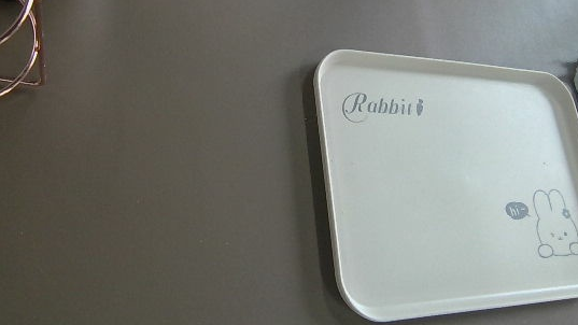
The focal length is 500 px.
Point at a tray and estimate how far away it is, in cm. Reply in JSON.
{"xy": [464, 200], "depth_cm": 44.3}
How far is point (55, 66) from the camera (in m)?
0.353
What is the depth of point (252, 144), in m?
0.388
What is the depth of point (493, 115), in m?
0.489
